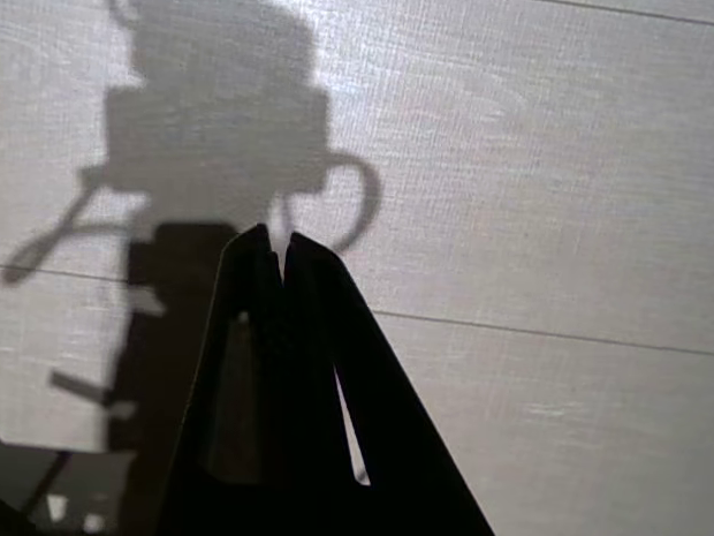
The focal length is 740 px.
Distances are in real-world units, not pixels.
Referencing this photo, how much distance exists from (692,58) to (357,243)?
0.217 metres

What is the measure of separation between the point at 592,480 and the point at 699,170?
0.218 m

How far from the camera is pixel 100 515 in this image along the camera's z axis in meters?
0.497

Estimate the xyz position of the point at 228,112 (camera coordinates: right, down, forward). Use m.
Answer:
(-0.077, -0.091, 0.427)

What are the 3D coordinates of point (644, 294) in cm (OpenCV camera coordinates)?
(17.6, 1.7, 50.7)

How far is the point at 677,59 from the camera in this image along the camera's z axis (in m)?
0.464

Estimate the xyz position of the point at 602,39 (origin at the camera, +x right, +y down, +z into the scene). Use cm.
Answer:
(13.5, -12.9, 45.2)

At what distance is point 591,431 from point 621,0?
274 mm

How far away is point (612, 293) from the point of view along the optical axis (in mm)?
503

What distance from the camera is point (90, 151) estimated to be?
1.378 ft

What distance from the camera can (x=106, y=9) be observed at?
1.307ft

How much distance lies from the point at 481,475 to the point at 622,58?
280mm

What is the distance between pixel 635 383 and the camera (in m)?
0.527

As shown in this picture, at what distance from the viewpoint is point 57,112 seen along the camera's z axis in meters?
0.410

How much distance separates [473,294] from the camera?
0.488m

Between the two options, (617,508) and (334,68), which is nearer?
(334,68)

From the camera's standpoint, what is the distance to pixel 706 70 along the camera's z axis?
46.9 centimetres

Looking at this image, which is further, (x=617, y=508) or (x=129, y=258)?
(x=617, y=508)

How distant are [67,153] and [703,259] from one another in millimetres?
397

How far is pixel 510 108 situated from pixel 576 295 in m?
0.128
